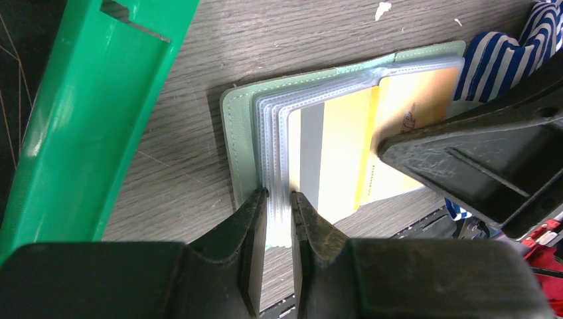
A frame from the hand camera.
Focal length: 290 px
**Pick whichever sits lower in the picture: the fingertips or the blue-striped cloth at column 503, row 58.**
The fingertips

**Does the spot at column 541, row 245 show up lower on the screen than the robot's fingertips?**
Yes

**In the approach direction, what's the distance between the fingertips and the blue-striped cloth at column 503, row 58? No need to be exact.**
0.08m

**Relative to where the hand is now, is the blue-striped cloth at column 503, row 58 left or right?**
Right

